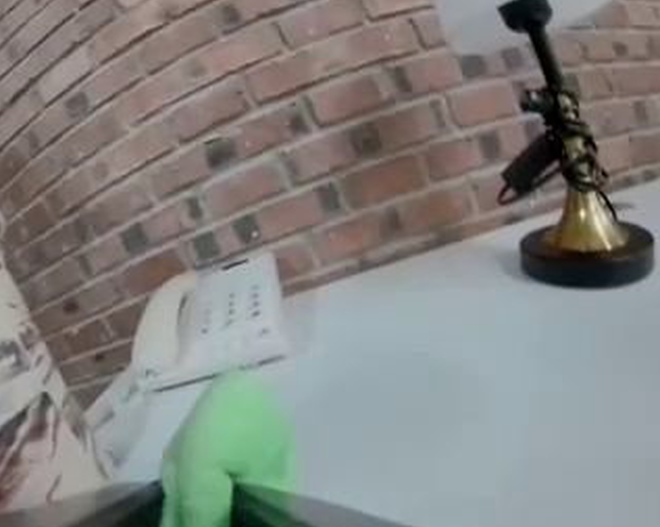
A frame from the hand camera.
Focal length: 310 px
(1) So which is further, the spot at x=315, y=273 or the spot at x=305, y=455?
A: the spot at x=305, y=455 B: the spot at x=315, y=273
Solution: B
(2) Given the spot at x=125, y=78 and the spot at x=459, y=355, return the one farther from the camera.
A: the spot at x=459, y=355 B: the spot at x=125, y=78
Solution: B
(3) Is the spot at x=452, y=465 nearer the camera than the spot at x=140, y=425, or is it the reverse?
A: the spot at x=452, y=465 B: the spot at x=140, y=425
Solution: A
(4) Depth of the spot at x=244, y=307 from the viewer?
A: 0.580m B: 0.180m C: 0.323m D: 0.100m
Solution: C
